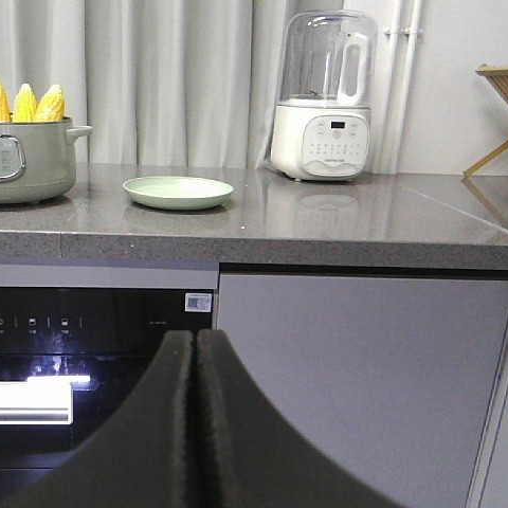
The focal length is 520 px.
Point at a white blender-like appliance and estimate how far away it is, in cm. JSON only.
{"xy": [322, 113], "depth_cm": 113.8}
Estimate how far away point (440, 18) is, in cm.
129.4
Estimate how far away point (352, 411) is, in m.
0.863
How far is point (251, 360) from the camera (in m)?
0.824
